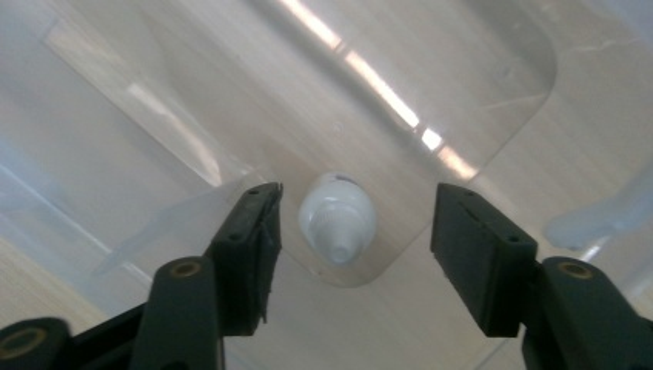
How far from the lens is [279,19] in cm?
16.8

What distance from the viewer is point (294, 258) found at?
0.187 meters

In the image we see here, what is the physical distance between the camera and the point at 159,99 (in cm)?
17.3

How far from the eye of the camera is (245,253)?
0.070 meters

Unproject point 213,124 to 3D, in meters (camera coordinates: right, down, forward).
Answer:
(-0.059, -0.032, 0.175)

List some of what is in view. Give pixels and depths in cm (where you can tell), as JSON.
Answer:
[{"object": "box floor", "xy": [431, 70], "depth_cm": 17.3}, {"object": "small white bottle", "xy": [338, 216]}]

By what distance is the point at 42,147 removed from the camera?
176 millimetres

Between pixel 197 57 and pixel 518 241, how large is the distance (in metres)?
0.165

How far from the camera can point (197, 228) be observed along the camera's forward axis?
0.601 feet

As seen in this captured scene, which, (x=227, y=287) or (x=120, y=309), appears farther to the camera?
(x=120, y=309)

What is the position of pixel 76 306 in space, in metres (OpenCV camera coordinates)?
(-0.142, 0.069, 0.188)

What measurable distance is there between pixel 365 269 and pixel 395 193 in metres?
0.046

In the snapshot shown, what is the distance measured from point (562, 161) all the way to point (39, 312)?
0.997ft

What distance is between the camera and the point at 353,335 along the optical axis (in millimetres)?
194

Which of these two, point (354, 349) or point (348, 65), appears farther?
point (354, 349)

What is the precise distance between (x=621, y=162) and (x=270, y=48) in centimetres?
19.9

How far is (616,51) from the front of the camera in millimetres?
173

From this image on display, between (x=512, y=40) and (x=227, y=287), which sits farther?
(x=512, y=40)
